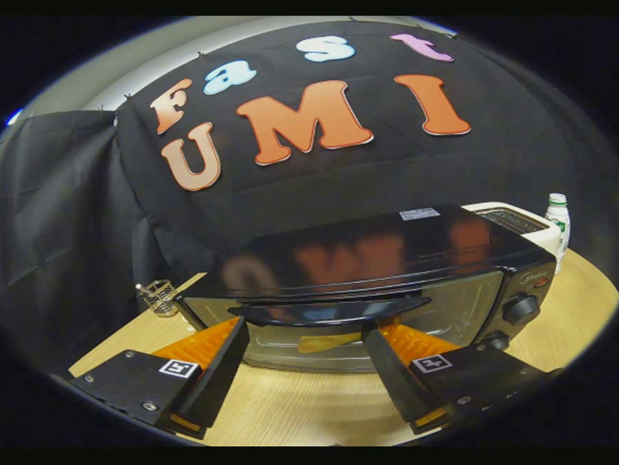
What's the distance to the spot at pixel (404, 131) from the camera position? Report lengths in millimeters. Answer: Estimated at 601 millimeters.
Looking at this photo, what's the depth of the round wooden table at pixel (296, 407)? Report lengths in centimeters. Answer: 20.9 centimeters.
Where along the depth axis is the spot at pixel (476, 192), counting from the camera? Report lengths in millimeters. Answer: Looks like 618 millimeters.
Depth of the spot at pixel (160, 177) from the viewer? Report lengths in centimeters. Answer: I'd estimate 85.0 centimeters.
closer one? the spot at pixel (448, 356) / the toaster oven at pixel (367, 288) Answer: Closer: the spot at pixel (448, 356)
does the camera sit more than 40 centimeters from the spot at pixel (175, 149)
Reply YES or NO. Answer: YES
